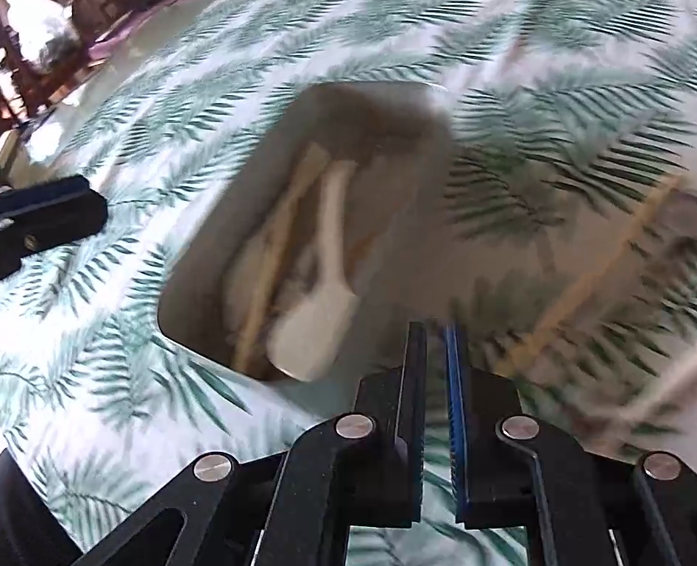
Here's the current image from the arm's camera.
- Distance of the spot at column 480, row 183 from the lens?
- 27.8 cm
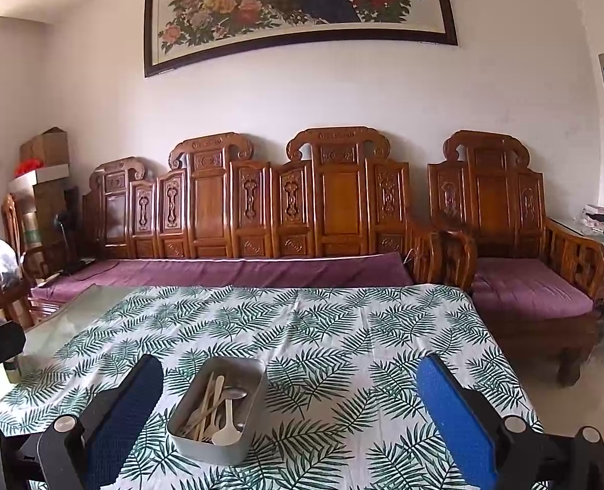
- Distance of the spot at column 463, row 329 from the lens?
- 66.8 cm
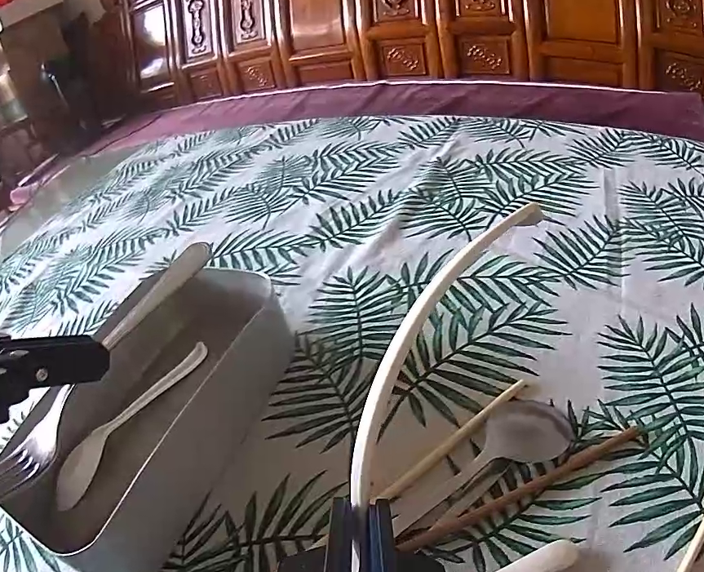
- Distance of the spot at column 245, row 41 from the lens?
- 143.3 cm
